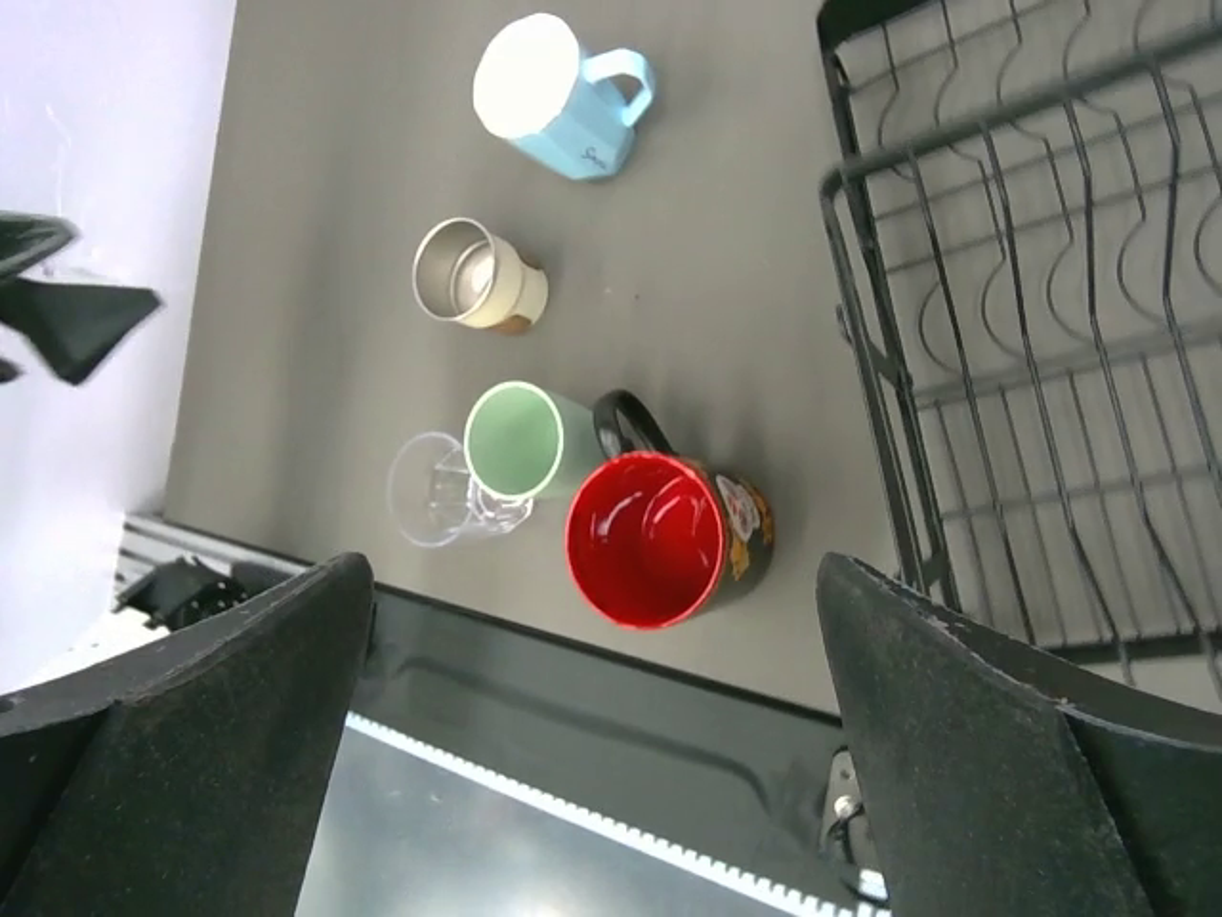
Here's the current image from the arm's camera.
Question: If the robot picked up the dish rack near (1024, 191), would it need to carry it left or right to reach the mug near (545, 96)?
Answer: left

Question: Estimate the width of the mug near (545, 96): is it above 4 cm? Return a boolean.
Answer: True

Question: Given the location of the mug near (545, 96), what camera-frame translation (left/right, up/down, forward/back) would bring the mint green tumbler near (527, 438) to it? Use cm. Use signs: + is left and down and forward.
Answer: (-1.9, -22.1, -7.3)

Question: Please state whether the mint green tumbler near (527, 438) is down or up from the dish rack near (1024, 191) in the image frame.
Answer: down

